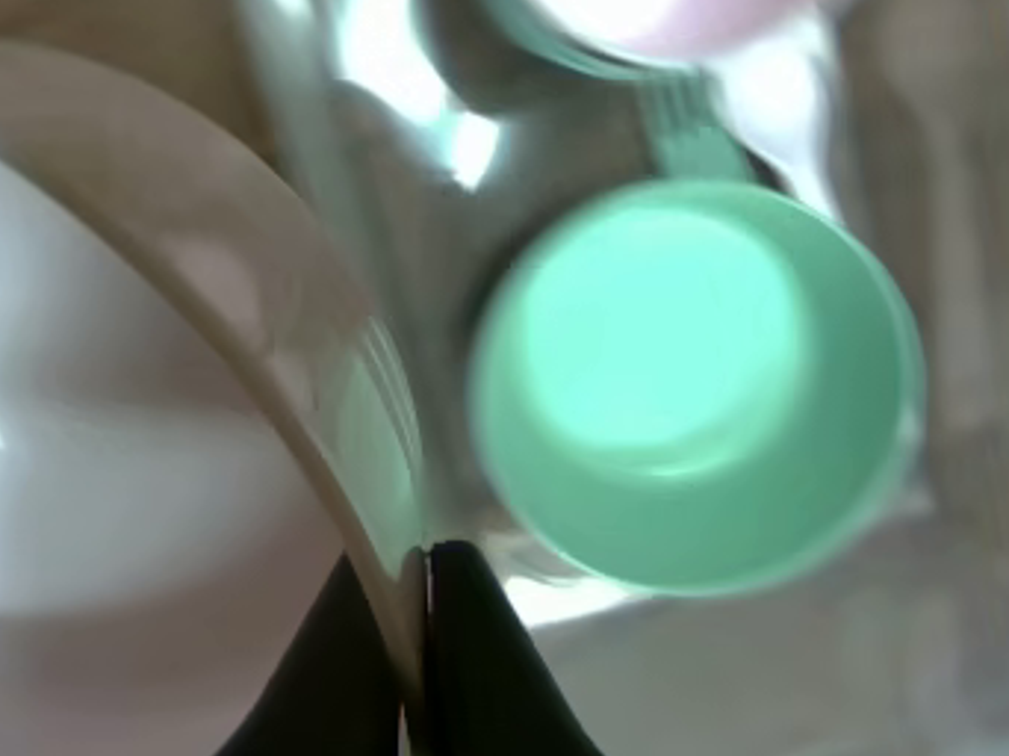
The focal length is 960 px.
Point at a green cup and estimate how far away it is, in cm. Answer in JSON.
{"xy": [694, 370], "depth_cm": 30.5}
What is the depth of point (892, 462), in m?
0.263
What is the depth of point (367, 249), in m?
0.316
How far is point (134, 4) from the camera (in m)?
0.302
